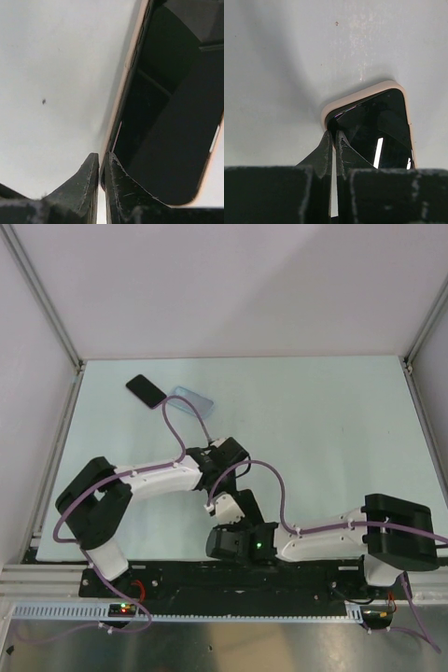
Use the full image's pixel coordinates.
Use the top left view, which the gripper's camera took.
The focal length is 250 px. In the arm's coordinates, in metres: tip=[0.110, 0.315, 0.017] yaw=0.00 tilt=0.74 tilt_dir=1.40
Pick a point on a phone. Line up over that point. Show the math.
Phone: at (185, 85)
Where the gripper would land: (93, 144)
Offset right in the picture ≈ 0.062 m
Offset up in the picture ≈ 0.040 m
Picture right, in the arm's axes = (cos(yaw), sin(yaw)) = (cos(0.00), sin(0.00)) = (1.000, 0.000)
Picture up, in the arm's axes = (-sin(yaw), cos(yaw)) = (0.000, 1.000)
Move = offset right · picture right + offset up · picture up = 0.062 · (1.000, 0.000) + 0.040 · (0.000, 1.000) = (0.062, 0.040) m
Target = tip + move = (0.110, 0.315) + (0.062, 0.040) = (0.172, 0.355) m
Length of the move = √(0.062² + 0.040²) = 0.074 m
Lined up to begin with (within 0.02 m)? 0.074 ≥ 0.02, so no
